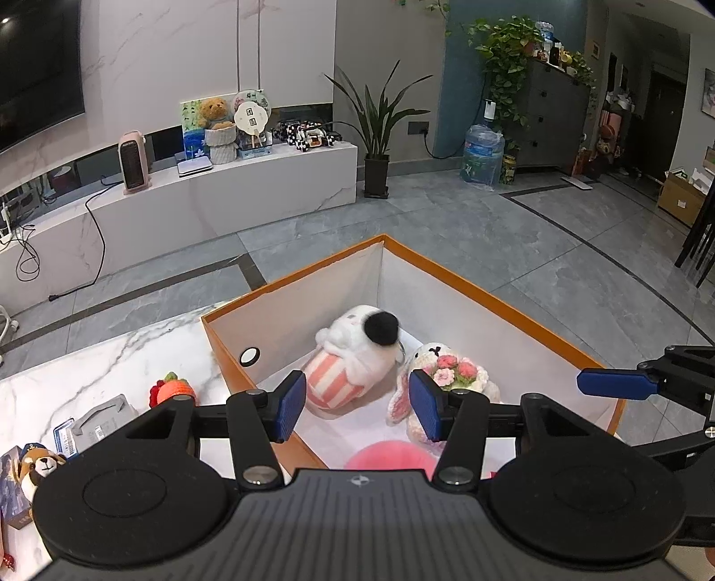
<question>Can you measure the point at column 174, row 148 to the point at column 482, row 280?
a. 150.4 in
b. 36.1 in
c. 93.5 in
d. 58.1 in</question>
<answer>d</answer>
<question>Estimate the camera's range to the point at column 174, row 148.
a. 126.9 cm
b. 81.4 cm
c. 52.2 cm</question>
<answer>a</answer>
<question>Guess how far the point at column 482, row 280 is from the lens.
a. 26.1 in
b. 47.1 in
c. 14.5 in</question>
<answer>b</answer>
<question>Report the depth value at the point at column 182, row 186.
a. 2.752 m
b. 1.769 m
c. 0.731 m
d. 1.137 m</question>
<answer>d</answer>
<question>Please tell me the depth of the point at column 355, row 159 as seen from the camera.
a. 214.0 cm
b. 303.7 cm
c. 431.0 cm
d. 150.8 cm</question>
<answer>d</answer>
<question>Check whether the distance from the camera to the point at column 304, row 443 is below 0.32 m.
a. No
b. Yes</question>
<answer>b</answer>
